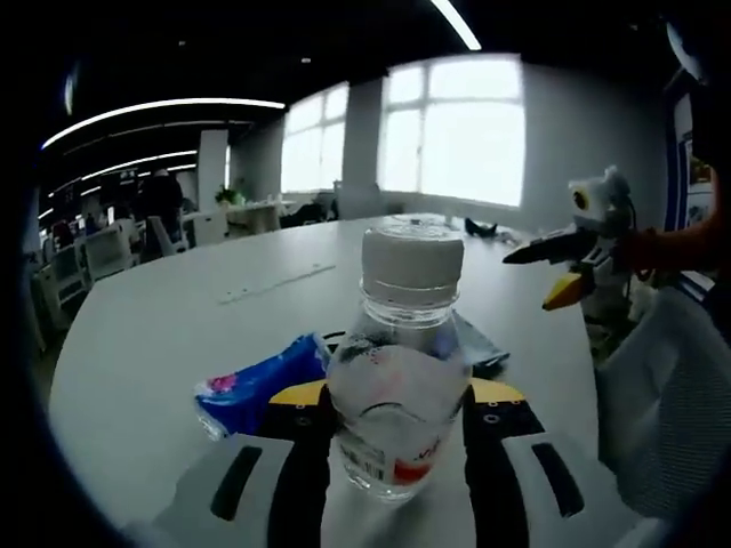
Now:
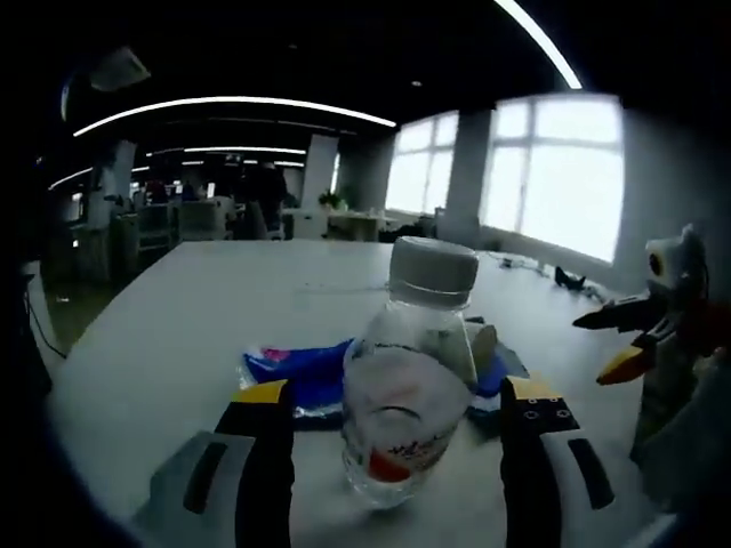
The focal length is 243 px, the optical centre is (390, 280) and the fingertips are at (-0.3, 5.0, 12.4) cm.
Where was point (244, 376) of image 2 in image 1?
[205, 420]
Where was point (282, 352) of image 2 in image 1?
[229, 377]
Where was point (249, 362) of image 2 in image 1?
[204, 403]
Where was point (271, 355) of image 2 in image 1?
[219, 385]
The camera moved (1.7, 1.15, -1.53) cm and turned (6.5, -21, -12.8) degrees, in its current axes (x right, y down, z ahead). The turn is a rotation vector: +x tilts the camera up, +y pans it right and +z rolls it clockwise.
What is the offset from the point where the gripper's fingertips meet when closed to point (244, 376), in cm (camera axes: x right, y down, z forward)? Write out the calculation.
In image 1: (205, 420)
Lens distortion: too large to triangulate
Depth by eye: about 18.6 cm
Right of the camera: about -13.7 cm
Down from the camera: about 9.0 cm
Offset = (right, down, depth) - fingertips = (-13.7, 9.0, 18.6) - (-0.3, 5.0, 12.4) = (-13.4, 4.0, 6.2) cm
Would closing now pinch that exact spot? no
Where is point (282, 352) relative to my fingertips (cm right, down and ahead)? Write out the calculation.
In image 1: (229, 377)
Lens distortion: too large to triangulate
Depth by eye: about 25.7 cm
Right of the camera: about -12.7 cm
Down from the camera: about 8.4 cm
Offset = (right, down, depth) - fingertips = (-12.7, 8.4, 25.7) - (-0.3, 5.0, 12.4) = (-12.4, 3.4, 13.3) cm
Would closing now pinch that exact spot? no
